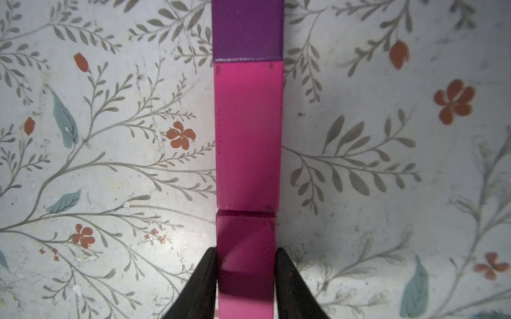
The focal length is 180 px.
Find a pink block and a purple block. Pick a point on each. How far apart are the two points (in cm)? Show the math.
Pink block: at (249, 135), depth ≈ 7.7 cm
Purple block: at (247, 30), depth ≈ 7.0 cm
Gap across the image ≈ 3.8 cm
Depth gap = 7.7 − 7.0 = 0.7 cm
Total distance = √(gap across the image² + depth gap²) = √(3.8² + 0.7²) = 3.9 cm
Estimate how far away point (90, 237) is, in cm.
11.3
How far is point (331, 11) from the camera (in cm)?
7.9
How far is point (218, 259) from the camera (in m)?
0.09
